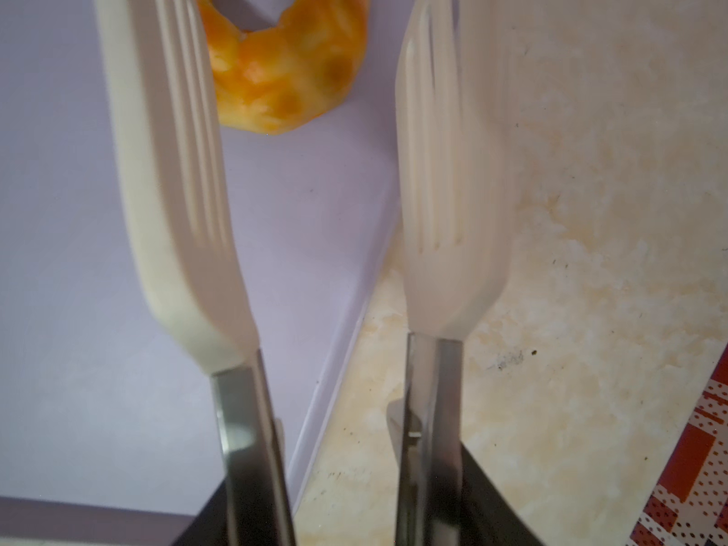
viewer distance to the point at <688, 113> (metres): 0.217
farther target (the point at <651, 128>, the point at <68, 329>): point at <651, 128>
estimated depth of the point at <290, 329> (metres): 0.164
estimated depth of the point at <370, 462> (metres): 0.198
